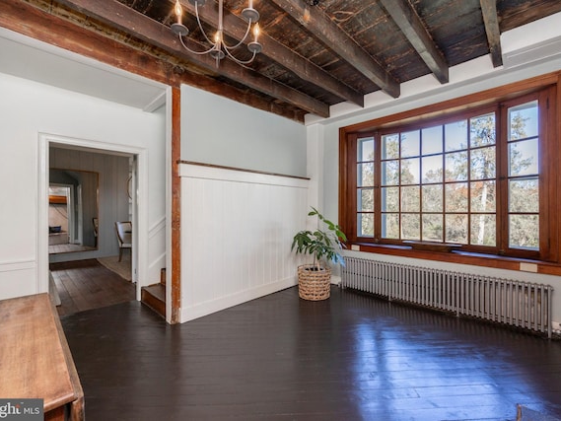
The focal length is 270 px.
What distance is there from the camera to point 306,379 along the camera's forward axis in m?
1.93

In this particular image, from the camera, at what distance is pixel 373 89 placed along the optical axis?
350 cm

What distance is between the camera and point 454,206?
3.22 m

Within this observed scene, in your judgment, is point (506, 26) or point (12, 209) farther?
point (12, 209)

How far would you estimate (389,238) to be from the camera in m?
3.79

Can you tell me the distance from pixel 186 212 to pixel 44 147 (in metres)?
1.63

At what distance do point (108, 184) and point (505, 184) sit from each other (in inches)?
300

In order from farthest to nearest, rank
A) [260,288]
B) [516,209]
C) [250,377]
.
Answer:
[260,288]
[516,209]
[250,377]

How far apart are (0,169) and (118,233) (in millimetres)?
3441

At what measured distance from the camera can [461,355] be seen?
217 centimetres

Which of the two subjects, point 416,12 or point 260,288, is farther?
point 260,288

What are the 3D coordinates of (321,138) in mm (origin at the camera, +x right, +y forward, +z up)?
(678, 4378, 1167)

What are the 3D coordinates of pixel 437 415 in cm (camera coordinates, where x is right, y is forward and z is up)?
(92, 156, -120)

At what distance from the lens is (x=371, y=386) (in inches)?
71.9

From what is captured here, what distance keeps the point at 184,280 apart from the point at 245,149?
5.79 feet

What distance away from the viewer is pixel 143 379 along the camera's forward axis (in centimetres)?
197

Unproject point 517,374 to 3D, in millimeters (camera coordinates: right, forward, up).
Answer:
(1724, 1911, -1191)

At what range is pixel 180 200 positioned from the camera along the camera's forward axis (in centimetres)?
293

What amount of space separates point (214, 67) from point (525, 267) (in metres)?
3.62

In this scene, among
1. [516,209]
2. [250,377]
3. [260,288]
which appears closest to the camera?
[250,377]

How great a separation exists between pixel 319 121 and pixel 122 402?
394cm

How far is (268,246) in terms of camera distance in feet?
12.5

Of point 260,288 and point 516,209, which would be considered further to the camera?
point 260,288
